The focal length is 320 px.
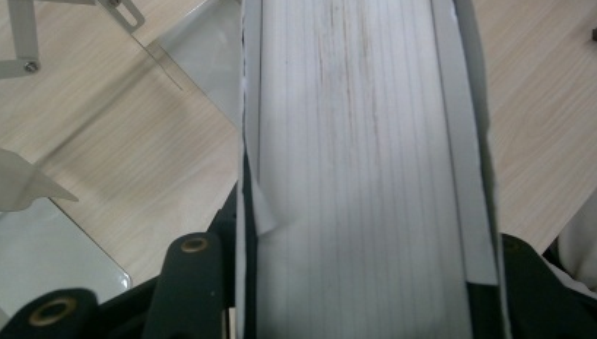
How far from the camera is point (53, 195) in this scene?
230mm

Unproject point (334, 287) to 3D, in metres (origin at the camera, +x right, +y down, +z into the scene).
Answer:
(0.008, 0.025, 0.066)

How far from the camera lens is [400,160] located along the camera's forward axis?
69 millimetres

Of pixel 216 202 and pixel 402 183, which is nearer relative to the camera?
pixel 402 183

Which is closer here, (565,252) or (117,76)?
(117,76)

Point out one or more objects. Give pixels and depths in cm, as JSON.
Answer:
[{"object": "cream page block", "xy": [364, 170], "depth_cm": 7.0}]

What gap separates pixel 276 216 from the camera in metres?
0.071

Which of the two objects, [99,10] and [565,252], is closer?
[99,10]

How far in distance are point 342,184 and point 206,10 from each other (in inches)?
12.00

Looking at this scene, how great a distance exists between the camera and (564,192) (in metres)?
0.276

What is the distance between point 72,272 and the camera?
267 millimetres

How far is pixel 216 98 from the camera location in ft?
0.964

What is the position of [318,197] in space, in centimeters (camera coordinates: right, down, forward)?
(0.5, 0.6, 7.0)

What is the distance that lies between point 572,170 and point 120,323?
356 millimetres

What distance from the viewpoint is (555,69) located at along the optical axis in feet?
0.976

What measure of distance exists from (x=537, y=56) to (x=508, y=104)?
60mm

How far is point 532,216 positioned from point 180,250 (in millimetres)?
306

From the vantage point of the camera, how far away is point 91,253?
0.270m
